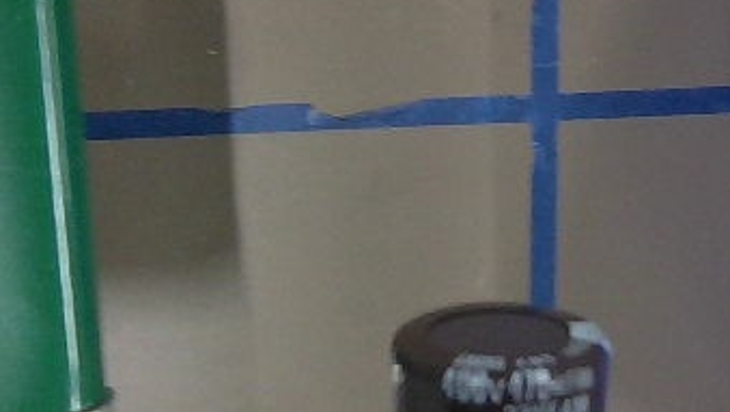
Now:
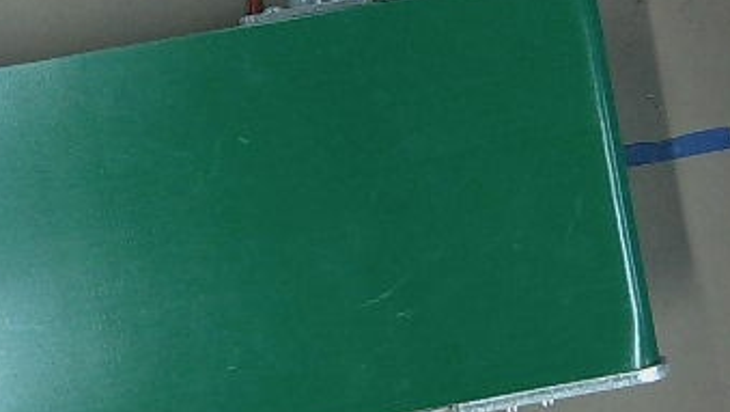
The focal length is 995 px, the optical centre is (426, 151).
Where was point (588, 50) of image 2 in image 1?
[34, 3]
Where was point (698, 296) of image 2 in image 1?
[245, 301]
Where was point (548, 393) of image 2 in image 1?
out of view
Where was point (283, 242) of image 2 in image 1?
out of view
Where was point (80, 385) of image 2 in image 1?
out of view
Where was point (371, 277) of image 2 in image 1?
out of view
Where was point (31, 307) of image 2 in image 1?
out of view
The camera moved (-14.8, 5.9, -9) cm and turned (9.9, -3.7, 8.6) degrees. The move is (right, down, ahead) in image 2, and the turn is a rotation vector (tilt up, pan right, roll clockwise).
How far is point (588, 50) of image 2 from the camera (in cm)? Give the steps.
Same point in image 1: (34, 3)
Lens distortion: small
Without the rotation = (34, 3) rotated by (-9.9, 3.7, -8.6) degrees = (104, 230)
Disparity in x = 104 - 588 = -484 px
Pixels from centre = 104 - 426 = -322 px
Depth = (focal length * move right - pixels from centre * move ahead) / disparity = (995 * (-14.8) - (-322) * (-9)) / (-484) = (-14726 - 2898) / (-484) = -17624 / (-484) = 36.4 cm
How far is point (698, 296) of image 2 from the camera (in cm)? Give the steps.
Same point in image 1: (245, 301)
Lens distortion: small
Without the rotation = (245, 301) rotated by (-9.9, 3.7, -8.6) degrees = (343, 503)
Disparity in x = 343 - 698 = -355 px
Pixels from centre = 343 - 426 = -83 px
Depth = (focal length * move right - pixels from centre * move ahead) / disparity = (995 * (-14.8) - (-83) * (-9)) / (-355) = (-14726 - 747) / (-355) = -15473 / (-355) = 43.6 cm
